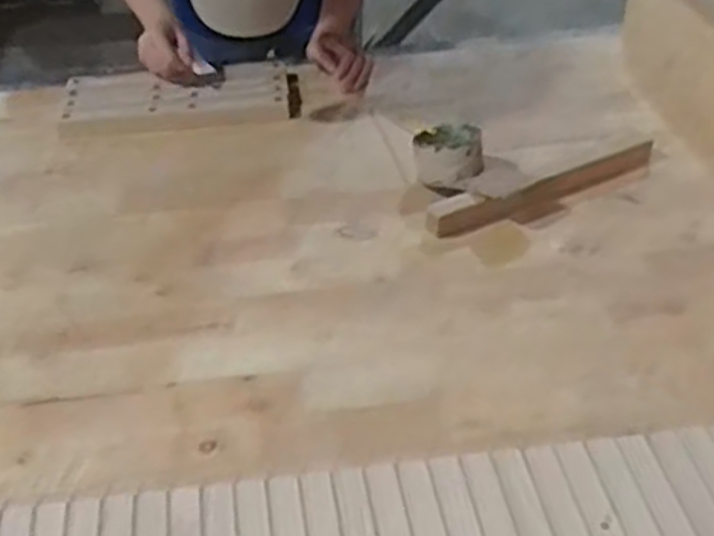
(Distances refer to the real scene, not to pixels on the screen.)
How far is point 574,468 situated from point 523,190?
1.501 feet

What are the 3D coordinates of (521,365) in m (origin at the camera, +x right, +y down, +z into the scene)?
(0.156, 0.093, 0.864)

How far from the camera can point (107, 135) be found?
1.201 meters

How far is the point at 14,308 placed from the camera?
0.924 metres

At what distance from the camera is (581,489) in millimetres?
674

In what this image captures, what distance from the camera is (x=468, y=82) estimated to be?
1.331 metres

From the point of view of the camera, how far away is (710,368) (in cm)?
86.8

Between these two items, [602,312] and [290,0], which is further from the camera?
[290,0]

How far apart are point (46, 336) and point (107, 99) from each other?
47.4cm

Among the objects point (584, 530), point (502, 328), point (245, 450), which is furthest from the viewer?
point (502, 328)

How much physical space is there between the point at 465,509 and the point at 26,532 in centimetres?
32.1

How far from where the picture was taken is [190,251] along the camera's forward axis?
100.7 centimetres

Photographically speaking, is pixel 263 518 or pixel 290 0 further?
pixel 290 0

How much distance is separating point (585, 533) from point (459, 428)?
0.194 meters

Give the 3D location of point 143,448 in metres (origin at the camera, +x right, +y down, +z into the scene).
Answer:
(-0.188, 0.159, 0.776)

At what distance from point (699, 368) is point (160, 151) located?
71.8 cm

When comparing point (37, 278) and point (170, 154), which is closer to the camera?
point (37, 278)

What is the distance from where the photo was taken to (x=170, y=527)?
63.7cm

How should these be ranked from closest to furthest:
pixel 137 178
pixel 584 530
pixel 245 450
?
pixel 584 530
pixel 245 450
pixel 137 178

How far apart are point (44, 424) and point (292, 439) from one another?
223 millimetres

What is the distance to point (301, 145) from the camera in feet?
3.925

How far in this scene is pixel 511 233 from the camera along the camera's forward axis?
1028mm

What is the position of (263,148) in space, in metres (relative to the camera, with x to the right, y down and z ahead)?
(-0.124, -0.157, 1.183)
